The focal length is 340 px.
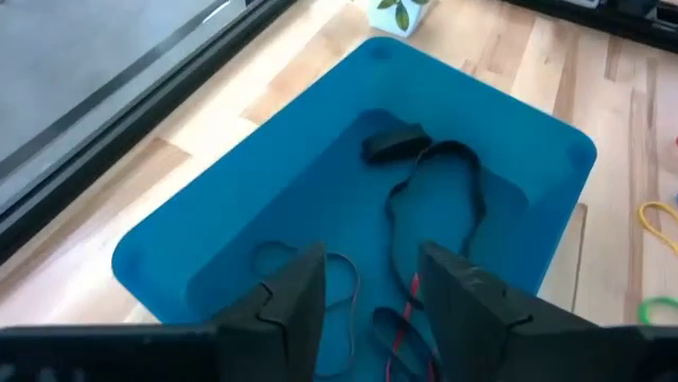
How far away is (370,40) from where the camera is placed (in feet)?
0.904

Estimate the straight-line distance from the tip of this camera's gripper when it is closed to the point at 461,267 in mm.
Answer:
33

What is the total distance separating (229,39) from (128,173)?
0.168 m

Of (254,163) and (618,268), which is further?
(618,268)

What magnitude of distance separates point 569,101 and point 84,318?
0.454 metres

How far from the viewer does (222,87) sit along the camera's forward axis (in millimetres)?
332

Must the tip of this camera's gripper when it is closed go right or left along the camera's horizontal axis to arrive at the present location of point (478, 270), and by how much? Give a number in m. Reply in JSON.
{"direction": "right", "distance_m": 0.023}

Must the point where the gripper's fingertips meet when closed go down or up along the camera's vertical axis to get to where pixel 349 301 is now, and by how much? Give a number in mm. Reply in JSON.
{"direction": "down", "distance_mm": 52}

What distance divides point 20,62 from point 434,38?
6.637 ft

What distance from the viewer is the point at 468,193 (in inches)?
10.96

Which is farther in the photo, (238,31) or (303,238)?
(238,31)

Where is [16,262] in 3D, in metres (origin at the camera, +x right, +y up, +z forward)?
(-0.222, -0.046, 0.232)

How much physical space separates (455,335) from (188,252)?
187 millimetres

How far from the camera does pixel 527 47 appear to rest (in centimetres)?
39.3

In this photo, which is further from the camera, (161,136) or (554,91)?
(554,91)

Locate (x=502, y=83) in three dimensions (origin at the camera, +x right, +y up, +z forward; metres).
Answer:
(0.168, 0.116, 0.357)

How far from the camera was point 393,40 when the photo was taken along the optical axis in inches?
10.92

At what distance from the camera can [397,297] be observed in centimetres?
23.1

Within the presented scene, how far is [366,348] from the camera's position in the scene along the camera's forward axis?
0.700ft

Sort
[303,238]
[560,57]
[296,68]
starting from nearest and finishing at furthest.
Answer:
[303,238]
[296,68]
[560,57]

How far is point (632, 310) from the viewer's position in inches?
9.36

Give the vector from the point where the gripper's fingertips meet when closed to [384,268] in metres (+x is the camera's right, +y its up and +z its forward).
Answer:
(0.020, -0.033, 0.132)

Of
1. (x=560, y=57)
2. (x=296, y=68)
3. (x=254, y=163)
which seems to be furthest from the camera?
(x=560, y=57)

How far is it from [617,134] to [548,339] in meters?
0.373

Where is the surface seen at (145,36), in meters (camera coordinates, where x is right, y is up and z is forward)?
(-0.994, 0.800, 1.722)

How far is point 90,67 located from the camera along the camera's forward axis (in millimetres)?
1583

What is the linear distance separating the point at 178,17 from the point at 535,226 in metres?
2.107
